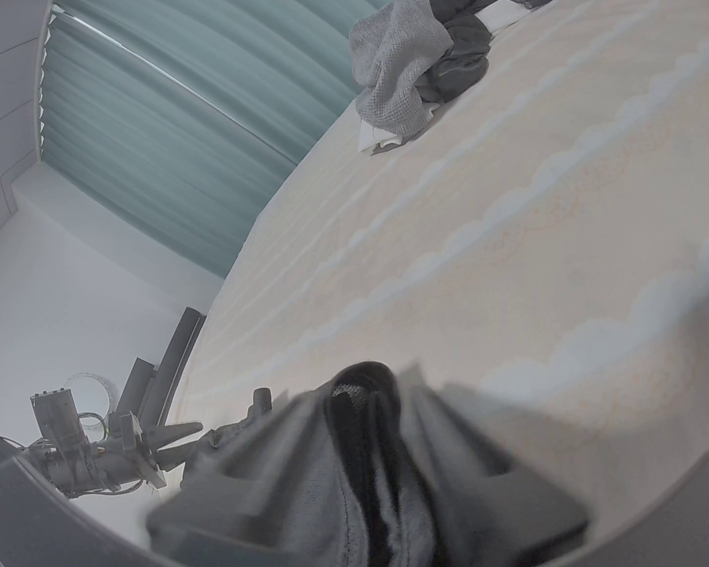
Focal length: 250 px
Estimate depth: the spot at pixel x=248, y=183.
64.3 inches.
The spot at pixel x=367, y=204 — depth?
9.5 inches.
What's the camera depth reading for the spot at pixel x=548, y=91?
4.3 inches.
